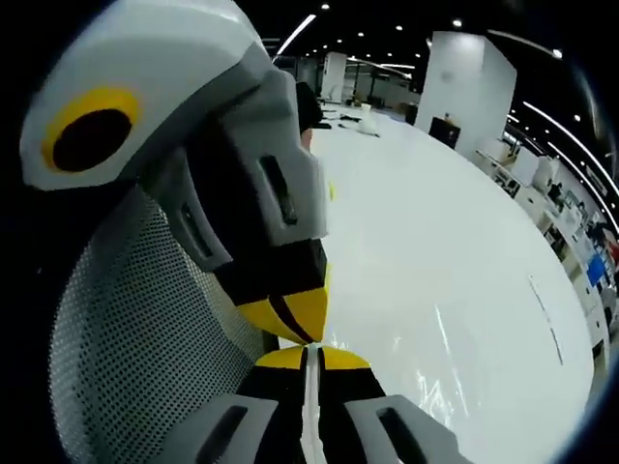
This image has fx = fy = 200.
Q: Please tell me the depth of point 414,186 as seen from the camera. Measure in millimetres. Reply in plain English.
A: Seen from the camera, point 414,186 lies at a depth of 462 mm.
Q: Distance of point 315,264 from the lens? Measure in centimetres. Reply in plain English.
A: In this image, the depth of point 315,264 is roughly 8.8 cm.
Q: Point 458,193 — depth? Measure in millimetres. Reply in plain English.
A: The camera is separated from point 458,193 by 496 mm.
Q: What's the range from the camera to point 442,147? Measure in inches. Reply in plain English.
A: From the lens, point 442,147 is about 37.9 in away.
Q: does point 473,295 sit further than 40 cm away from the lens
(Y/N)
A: N.
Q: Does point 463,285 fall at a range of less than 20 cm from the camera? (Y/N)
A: N.
